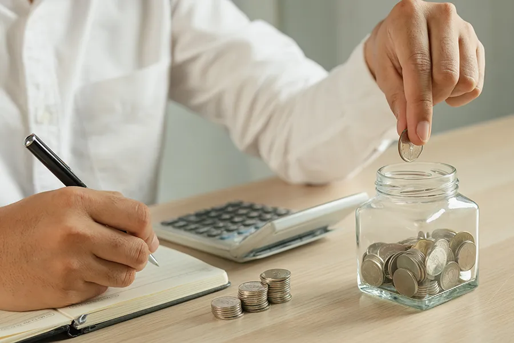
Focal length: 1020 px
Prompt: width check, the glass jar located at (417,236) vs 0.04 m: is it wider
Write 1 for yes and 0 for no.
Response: 1

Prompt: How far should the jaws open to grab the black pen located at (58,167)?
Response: About 0.011 m, judging by the image.

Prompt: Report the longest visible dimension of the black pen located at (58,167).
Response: About 0.132 m, I think.

